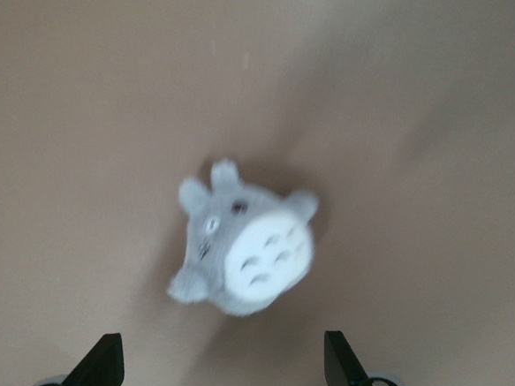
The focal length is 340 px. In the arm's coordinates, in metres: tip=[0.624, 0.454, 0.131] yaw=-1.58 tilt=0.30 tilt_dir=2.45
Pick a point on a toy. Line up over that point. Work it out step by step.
Toy: at (246, 248)
Going straight down, the gripper lands at: (241, 290)
Gap right in the image ≈ 0.002 m
Gap up in the image ≈ 0.024 m
Image right, in the arm's axes = (cos(yaw), sin(yaw)) = (cos(-1.58), sin(-1.58)) = (-0.009, -1.000)
Image up, in the arm's axes = (-sin(yaw), cos(yaw)) = (1.000, -0.009)
Move = gap right × image right + gap up × image up = 0.002 × (-0.009, -1.000) + 0.024 × (1.000, -0.009) = (0.024, -0.002) m
Target = tip + move = (0.624, 0.454) + (0.024, -0.002) = (0.648, 0.452) m
Distance to move = √(0.024² + (-0.002)²) = 0.024 m
Already lined up (within 0.02 m)? 0.024 ≥ 0.02, so no
